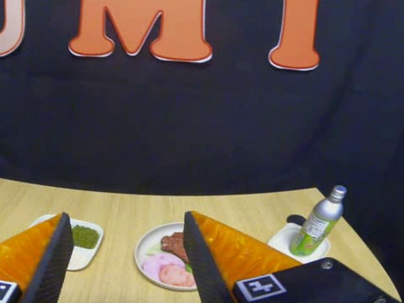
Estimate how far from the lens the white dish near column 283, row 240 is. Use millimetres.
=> About 593 millimetres
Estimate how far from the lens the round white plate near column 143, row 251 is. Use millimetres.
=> About 516 millimetres
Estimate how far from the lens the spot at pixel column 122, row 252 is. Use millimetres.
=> About 514 millimetres
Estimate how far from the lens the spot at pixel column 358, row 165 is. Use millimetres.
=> About 904 millimetres
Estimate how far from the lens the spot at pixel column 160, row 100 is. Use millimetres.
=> About 698 millimetres
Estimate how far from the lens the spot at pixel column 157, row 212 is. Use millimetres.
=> About 652 millimetres
